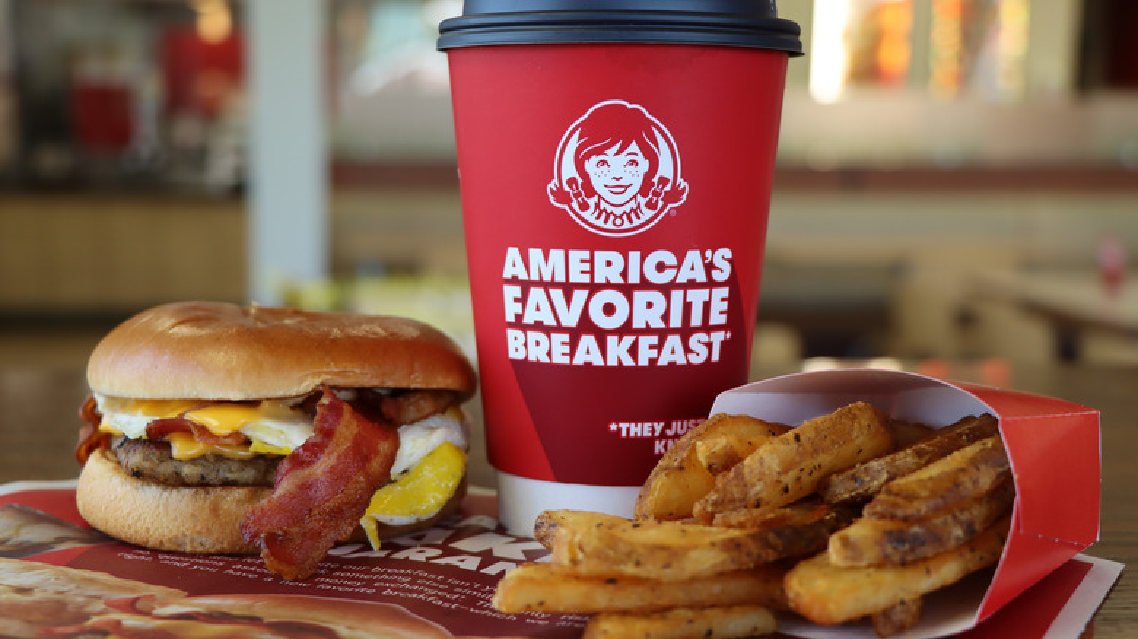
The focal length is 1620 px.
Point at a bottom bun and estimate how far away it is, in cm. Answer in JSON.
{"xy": [187, 511], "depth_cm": 40.2}
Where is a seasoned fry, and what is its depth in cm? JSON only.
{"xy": [633, 590], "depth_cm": 32.7}
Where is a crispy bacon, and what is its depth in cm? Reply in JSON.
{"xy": [321, 489], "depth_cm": 38.7}
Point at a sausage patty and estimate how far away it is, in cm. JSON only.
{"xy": [191, 470], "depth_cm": 41.1}
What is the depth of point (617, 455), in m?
0.404
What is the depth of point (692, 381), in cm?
40.2
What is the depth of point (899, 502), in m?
0.321
